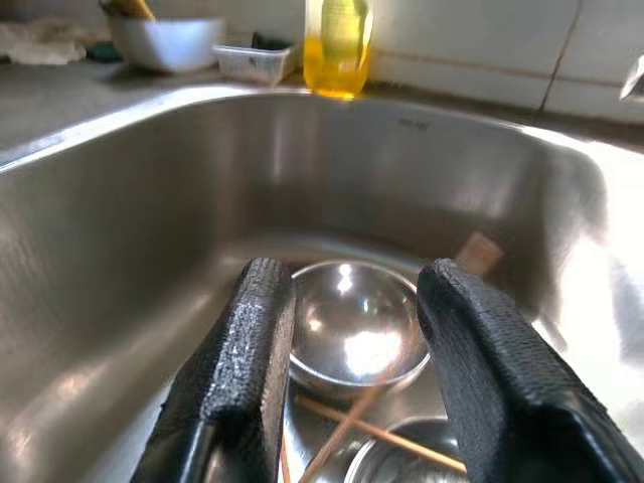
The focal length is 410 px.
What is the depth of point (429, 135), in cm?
41.1
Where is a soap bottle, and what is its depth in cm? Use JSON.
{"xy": [338, 24], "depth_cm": 38.5}
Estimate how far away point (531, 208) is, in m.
0.379
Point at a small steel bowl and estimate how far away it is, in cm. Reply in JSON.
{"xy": [358, 332], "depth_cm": 37.7}
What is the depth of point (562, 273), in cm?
36.2
